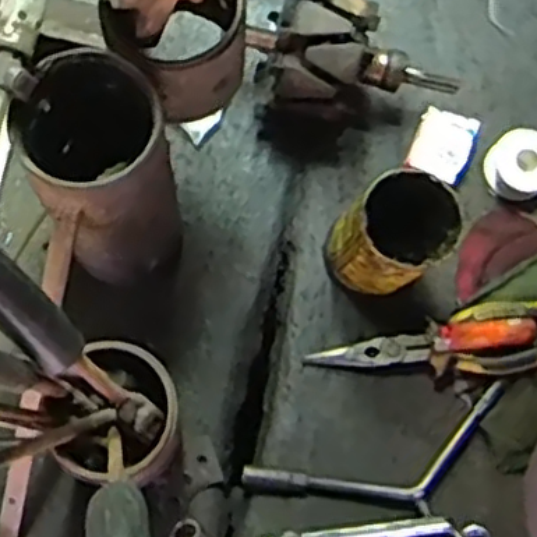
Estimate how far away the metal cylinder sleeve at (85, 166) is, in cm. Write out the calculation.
Edge pixels: (59, 51), (145, 275)
True size parallel to the image plane ≈ 16.4 cm
Apparent size = √((145 - 59)² + (275 - 51)²) = 240 px
Focal length ≈ 850 px
Depth = focal length × true size / apparent size = 850 × 16.4 / 240 = 58.1 cm
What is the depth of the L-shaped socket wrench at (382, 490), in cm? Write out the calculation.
Edge pixels: (241, 483), (503, 392)
True size parallel to the image plane ≈ 21.0 cm
Apparent size = √((503 - 241)² + (483 - 392)²) = 277 px
Depth = focal length × true size / apparent size = 850 × 21.0 / 277 = 64.4 cm
